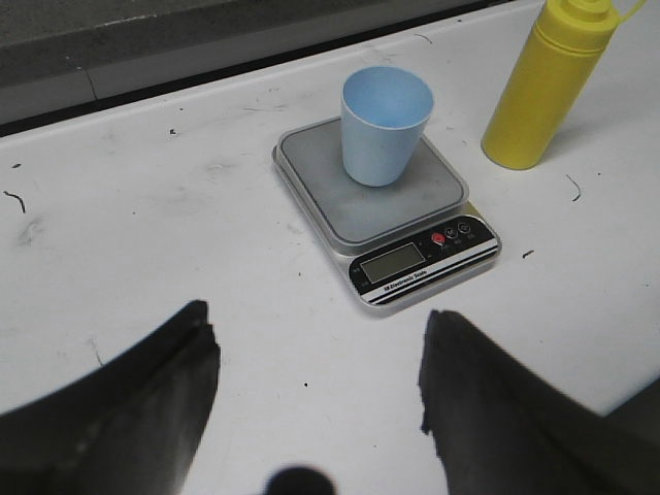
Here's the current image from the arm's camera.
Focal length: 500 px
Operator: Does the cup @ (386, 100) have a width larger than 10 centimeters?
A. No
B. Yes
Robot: A
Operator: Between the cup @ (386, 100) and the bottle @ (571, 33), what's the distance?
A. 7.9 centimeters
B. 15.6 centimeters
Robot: B
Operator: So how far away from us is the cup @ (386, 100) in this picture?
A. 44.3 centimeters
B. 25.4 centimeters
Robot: A
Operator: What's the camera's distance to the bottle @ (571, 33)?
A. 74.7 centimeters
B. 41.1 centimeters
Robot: B
